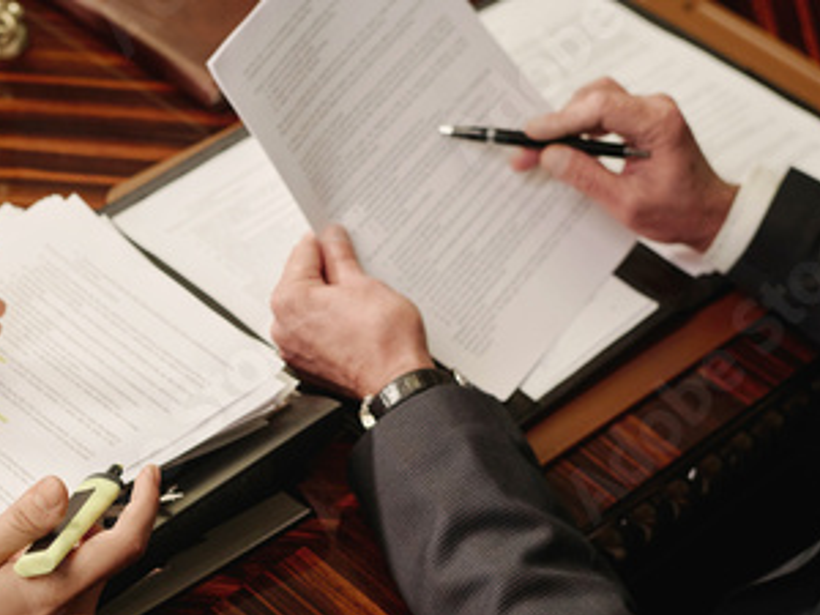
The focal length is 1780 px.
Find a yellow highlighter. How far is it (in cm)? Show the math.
Position in the image: (72, 523)
Opposite edges: (25, 575), (121, 468)
Span in pixels = sqrt((121 - 25)**2 + (575 - 468)**2) = 144 px
Real span ~ 7.4 cm
Depth = focal length * real span / span in pixels = 1780 * 7.4 / 144 = 91.5 cm
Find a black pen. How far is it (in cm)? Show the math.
Position in the image: (542, 143)
Opposite edges: (438, 129), (649, 154)
Span in pixels = sqrt((649 - 438)**2 + (154 - 129)**2) = 212 px
Real span ~ 13.0 cm
Depth = focal length * real span / span in pixels = 1780 * 13.0 / 212 = 109.2 cm
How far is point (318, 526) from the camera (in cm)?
101.7
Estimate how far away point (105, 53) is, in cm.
124.6
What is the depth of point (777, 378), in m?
1.092
